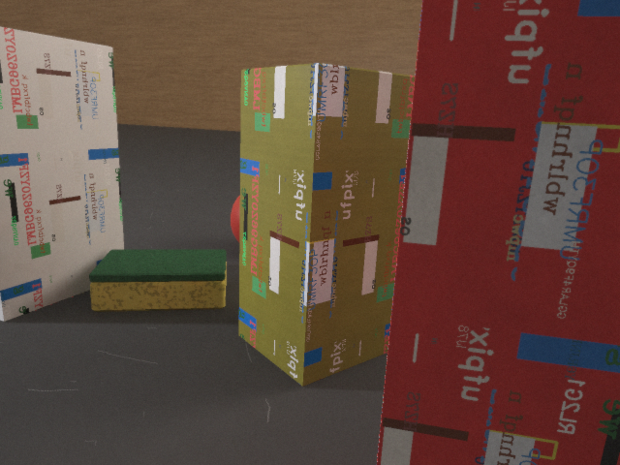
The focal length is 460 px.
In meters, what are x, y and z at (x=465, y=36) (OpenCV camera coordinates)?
(0.027, -0.035, 0.081)

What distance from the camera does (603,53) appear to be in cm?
7.7

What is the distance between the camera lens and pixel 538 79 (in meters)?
0.080

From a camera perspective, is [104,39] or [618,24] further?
[104,39]

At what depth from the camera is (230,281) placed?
0.371m

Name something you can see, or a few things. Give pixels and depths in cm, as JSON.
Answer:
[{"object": "box", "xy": [321, 212], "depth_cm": 21.3}]

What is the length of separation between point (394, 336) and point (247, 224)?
170mm

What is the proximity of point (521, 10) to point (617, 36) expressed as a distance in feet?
0.053

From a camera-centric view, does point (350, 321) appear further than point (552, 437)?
Yes

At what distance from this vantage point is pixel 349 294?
0.778 feet

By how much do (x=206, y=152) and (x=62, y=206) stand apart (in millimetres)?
1167

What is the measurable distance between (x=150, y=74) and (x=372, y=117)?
3.235 metres

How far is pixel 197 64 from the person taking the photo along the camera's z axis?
2969 mm

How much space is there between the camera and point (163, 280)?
0.305 meters

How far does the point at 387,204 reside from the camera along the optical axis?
240 mm

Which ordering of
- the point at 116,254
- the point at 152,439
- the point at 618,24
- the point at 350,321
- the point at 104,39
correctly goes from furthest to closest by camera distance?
1. the point at 104,39
2. the point at 116,254
3. the point at 350,321
4. the point at 152,439
5. the point at 618,24

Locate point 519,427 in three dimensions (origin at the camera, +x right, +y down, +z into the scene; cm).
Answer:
(4.4, 4.1, 9.6)

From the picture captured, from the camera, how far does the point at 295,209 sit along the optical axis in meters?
0.218
